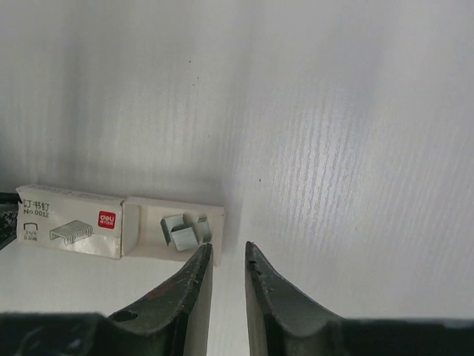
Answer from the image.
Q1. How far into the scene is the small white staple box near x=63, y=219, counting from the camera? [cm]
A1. Approx. 16.8 cm.

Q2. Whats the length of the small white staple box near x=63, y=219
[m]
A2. Approx. 0.056 m.

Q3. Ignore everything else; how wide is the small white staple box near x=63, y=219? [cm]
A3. Approx. 3.0 cm.

